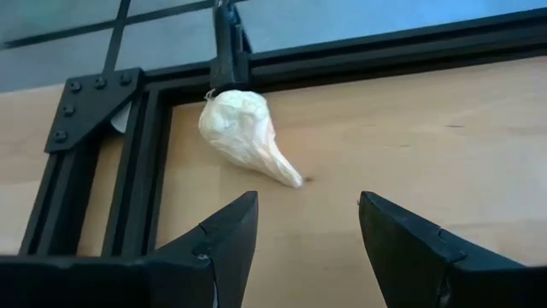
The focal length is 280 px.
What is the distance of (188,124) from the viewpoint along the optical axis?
0.676 feet

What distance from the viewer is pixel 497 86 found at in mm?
179

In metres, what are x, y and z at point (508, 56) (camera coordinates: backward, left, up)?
(-0.181, -0.154, 0.066)

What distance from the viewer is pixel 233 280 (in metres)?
0.084

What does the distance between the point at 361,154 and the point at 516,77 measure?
0.114 metres

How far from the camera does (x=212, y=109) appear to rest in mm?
161

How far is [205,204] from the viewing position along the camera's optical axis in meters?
0.181

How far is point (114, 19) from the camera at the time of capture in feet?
4.822

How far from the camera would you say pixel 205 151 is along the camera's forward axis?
7.70 inches

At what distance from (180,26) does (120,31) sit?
342mm

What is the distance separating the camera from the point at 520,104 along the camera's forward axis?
0.172m

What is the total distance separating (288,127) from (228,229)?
126 millimetres

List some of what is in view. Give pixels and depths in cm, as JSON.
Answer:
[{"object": "whitish garlic bulb", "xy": [239, 133], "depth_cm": 15.9}]

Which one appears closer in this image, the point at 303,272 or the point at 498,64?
the point at 303,272

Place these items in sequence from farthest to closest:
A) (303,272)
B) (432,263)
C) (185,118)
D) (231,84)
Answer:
(185,118)
(231,84)
(303,272)
(432,263)

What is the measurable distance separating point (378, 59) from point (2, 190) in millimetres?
293

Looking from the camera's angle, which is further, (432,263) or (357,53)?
(357,53)

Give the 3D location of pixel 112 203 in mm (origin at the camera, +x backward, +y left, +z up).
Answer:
(-170, 101, -29)
